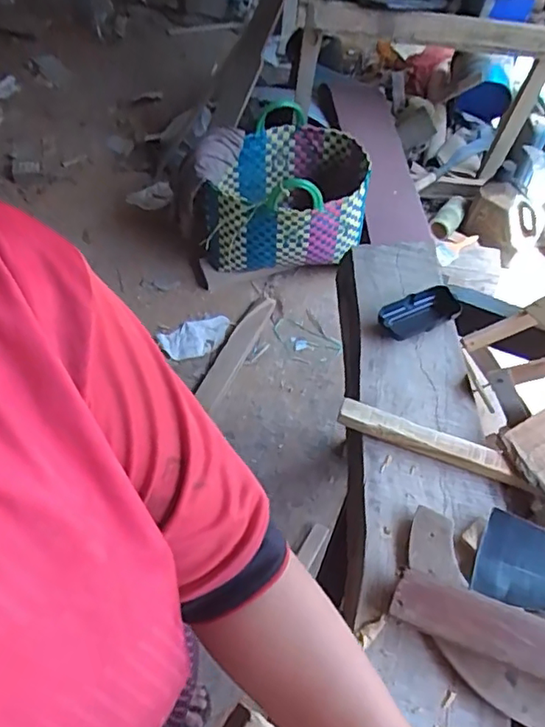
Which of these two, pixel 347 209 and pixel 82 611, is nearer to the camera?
pixel 82 611

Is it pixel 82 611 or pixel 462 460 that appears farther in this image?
pixel 462 460

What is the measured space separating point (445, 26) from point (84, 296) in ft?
5.090

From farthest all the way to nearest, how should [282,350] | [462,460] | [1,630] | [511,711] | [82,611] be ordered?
1. [282,350]
2. [462,460]
3. [511,711]
4. [82,611]
5. [1,630]

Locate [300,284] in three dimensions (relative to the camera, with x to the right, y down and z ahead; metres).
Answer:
(0.091, -0.253, 1.799)

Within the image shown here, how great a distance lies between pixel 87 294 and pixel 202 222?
1.498 m

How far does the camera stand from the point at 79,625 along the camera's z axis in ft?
0.722

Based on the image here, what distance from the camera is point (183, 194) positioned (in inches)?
65.76

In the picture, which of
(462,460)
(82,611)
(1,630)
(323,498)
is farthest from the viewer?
(323,498)

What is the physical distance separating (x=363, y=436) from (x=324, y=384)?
2.991 ft

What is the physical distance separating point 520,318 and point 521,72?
1.263m

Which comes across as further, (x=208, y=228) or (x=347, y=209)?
(x=208, y=228)

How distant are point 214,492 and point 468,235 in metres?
1.716

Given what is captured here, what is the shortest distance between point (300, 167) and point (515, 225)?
0.725 metres

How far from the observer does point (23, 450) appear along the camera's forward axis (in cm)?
20.0

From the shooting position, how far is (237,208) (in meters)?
1.523

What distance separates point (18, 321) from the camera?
19.4 centimetres

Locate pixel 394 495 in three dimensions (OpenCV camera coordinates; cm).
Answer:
(13.7, 14.8, 62.6)

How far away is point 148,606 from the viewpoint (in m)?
0.250

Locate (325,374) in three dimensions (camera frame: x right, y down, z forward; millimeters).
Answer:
(148, 30, 1574)

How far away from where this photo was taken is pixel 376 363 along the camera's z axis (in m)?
0.719

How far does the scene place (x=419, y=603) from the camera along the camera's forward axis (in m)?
0.528

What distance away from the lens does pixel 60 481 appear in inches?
8.27
